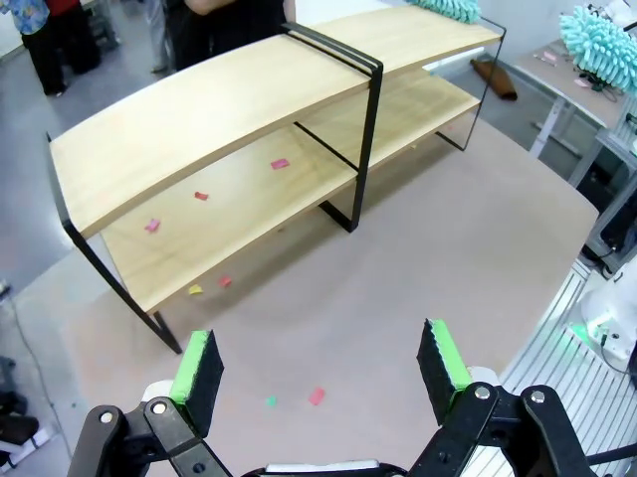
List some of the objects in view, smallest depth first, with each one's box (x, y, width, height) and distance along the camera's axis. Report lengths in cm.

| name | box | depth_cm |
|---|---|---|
| wooden shelf | [51, 7, 449, 230] | 35.8 |
| wooden shelf | [103, 126, 253, 185] | 49.7 |
| pink paper scrap | [309, 388, 16, 17] | 53.8 |
| pink paper scrap | [271, 159, 19, 11] | 59.6 |
| wooden shelf | [301, 69, 179, 101] | 71.0 |
| brown cloth | [471, 60, 47, 41] | 258.2 |

